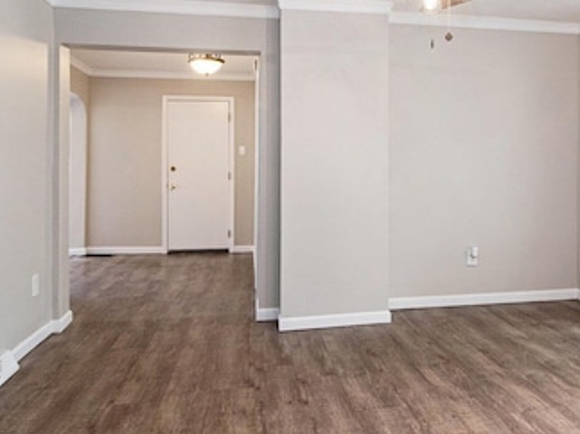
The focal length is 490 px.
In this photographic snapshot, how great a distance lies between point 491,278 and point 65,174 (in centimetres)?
353

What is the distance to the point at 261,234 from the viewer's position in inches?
151

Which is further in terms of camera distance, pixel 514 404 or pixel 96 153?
pixel 96 153

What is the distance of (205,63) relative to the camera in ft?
18.3

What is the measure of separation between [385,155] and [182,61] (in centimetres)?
356

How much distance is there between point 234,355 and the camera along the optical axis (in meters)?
3.21

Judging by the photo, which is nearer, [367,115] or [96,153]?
[367,115]

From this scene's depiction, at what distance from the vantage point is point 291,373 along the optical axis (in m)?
2.87

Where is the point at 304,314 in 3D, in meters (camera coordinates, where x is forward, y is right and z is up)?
(3.65, 0.13, -0.71)

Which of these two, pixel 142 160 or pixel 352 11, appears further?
pixel 142 160

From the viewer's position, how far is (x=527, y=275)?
4079 mm

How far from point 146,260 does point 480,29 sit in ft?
16.0

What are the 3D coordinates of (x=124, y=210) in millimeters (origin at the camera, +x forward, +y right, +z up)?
(7055, -2193, 107)

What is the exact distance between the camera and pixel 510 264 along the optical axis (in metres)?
4.07

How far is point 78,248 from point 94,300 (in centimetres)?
261

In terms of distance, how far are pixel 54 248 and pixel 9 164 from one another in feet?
2.87

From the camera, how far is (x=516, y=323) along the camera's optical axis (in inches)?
139

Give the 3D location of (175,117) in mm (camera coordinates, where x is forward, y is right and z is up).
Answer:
(6965, -1536, 1392)

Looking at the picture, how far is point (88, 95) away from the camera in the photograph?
6.90 m

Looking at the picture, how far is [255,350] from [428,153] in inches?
81.9

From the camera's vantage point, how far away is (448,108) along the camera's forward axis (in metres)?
3.96

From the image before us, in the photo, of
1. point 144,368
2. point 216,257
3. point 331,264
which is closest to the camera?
point 144,368

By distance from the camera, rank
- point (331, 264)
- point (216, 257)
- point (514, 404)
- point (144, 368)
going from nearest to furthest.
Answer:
point (514, 404) → point (144, 368) → point (331, 264) → point (216, 257)
